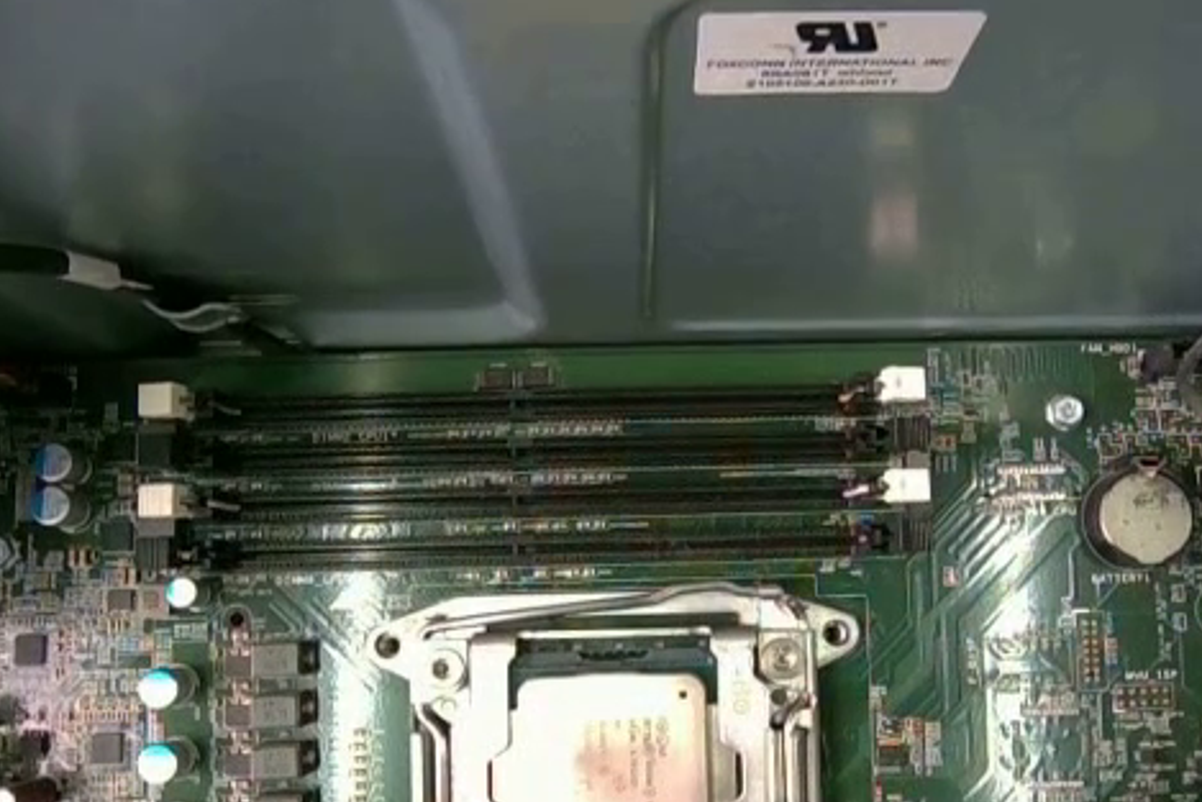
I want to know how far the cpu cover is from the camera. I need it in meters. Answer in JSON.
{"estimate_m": 0.204}
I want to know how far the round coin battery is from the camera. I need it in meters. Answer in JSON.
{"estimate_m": 0.213}
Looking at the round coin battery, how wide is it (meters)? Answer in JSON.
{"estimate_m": 0.024}
